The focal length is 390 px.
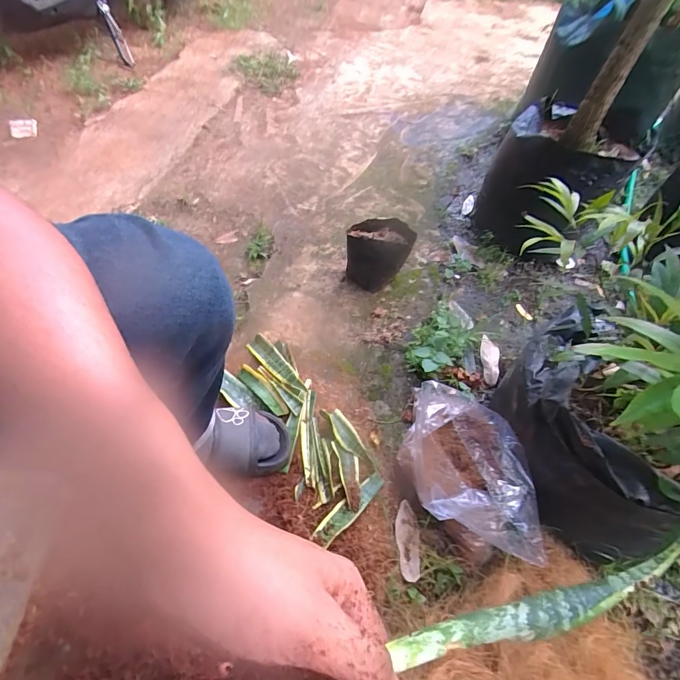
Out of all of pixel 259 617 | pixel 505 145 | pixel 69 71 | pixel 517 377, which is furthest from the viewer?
pixel 69 71

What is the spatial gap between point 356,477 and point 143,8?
1849mm

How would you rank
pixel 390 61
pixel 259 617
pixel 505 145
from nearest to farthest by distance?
1. pixel 259 617
2. pixel 505 145
3. pixel 390 61

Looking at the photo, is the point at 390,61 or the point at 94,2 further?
the point at 390,61

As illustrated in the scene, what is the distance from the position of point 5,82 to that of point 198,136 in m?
0.661

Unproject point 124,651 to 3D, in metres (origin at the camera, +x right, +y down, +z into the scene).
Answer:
(-0.286, 0.413, 0.517)

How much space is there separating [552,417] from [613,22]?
4.622ft

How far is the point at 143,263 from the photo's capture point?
276 mm

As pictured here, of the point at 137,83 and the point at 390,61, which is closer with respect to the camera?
the point at 137,83

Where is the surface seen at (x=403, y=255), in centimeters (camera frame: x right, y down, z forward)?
(14.1, -18.8, 87.2)

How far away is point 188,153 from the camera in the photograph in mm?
1197

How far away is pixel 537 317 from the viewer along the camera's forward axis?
0.983 m

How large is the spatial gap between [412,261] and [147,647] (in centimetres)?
91.2

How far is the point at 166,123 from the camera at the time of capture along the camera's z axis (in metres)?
1.214

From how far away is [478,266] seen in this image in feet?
3.449

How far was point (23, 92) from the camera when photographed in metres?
1.269

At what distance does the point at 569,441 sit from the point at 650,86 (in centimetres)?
121.4

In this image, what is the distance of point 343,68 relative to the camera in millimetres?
1661

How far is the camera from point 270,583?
164mm

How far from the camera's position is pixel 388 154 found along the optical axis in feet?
4.401

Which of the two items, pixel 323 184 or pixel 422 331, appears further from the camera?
pixel 323 184

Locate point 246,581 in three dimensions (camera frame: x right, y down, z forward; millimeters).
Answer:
(-39, 101, 164)

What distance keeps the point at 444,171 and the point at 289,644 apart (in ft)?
4.691
